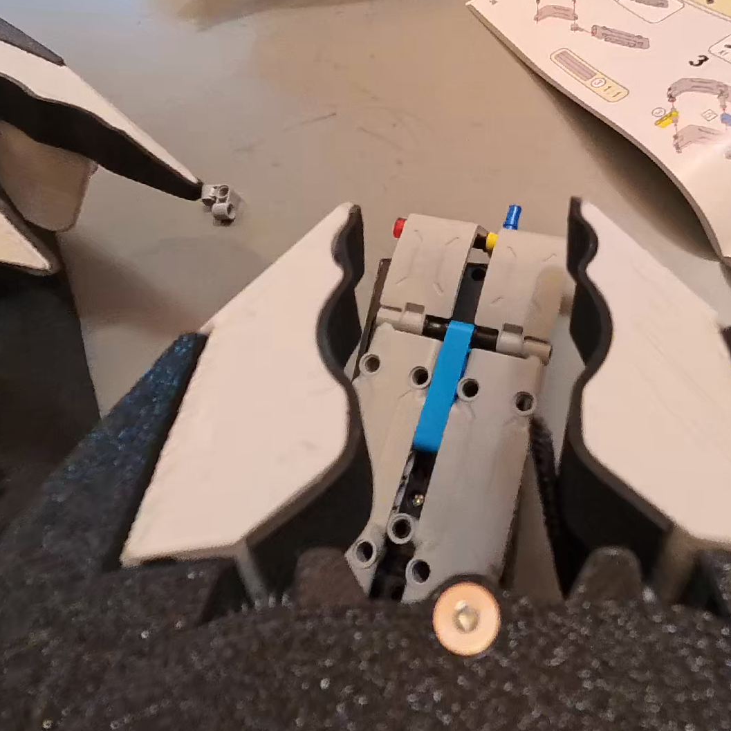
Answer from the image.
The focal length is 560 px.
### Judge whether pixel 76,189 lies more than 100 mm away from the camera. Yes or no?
Yes

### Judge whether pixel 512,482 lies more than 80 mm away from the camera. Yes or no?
Yes

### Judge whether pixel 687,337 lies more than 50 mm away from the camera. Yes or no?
Yes

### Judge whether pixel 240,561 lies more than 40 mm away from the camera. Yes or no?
Yes

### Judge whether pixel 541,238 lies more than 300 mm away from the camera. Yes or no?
No

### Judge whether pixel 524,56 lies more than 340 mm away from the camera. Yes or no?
No

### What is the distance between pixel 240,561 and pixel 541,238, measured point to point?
127 mm

